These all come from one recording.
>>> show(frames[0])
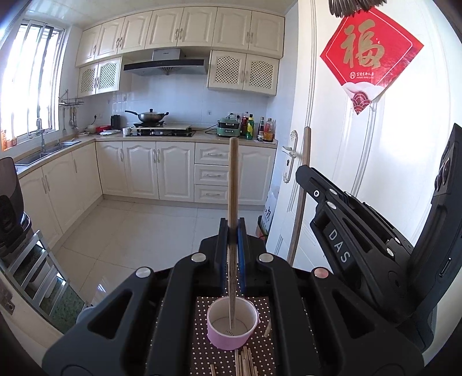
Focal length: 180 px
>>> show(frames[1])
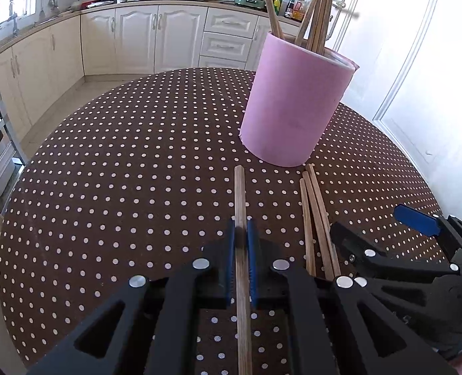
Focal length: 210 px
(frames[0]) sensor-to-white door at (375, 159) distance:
14 inches
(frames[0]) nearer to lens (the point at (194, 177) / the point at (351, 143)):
the point at (351, 143)
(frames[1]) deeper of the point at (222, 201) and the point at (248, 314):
the point at (222, 201)
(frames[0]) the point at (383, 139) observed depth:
13 inches
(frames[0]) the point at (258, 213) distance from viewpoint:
76 inches
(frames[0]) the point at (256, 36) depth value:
55 inches
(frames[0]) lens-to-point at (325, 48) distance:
18 inches
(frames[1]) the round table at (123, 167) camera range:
6 inches
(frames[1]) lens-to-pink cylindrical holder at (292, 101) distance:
5 inches
